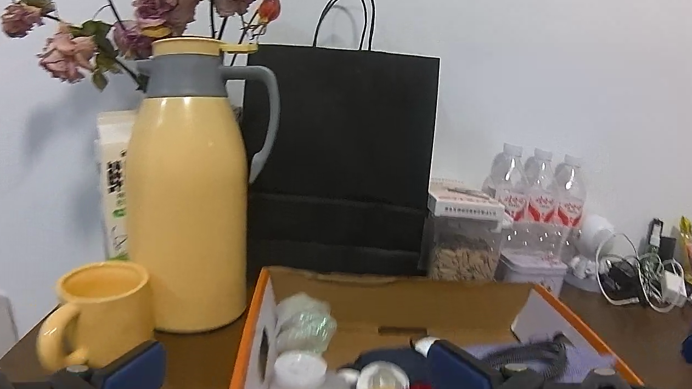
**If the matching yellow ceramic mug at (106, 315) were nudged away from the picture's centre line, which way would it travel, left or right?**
Left.

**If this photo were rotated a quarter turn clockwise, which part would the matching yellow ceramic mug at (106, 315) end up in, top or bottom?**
Top.

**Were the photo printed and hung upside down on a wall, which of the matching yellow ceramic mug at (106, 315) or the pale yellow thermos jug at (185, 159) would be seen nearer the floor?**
The pale yellow thermos jug.

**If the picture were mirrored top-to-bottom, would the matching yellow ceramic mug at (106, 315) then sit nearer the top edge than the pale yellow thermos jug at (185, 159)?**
Yes.

